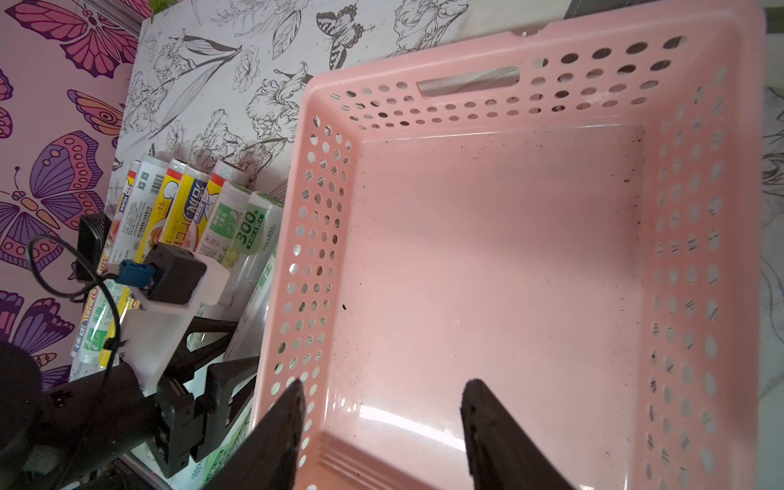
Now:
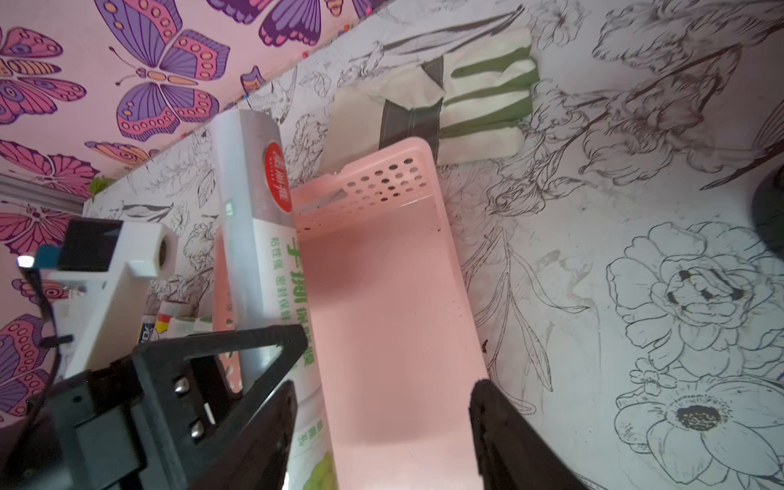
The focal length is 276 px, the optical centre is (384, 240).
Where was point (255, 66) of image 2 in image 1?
out of view
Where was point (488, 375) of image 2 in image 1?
[640, 401]
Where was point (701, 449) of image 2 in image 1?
out of view
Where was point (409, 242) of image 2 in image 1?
[567, 185]
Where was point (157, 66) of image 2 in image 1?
out of view
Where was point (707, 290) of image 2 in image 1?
out of view
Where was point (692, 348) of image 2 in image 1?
out of view
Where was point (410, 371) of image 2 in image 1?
[516, 349]
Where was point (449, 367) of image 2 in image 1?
[579, 367]
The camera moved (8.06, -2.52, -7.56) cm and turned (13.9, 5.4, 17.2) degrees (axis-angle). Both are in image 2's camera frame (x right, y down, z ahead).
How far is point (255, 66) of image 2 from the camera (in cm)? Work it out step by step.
Match in image 1: out of view, so can't triangulate
Depth ≈ 48.1 cm
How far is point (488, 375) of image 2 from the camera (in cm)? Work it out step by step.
Match in image 1: (640, 401)
Lens distortion: small, but non-square pixels can throw off triangulation
Depth ≈ 24.2 cm
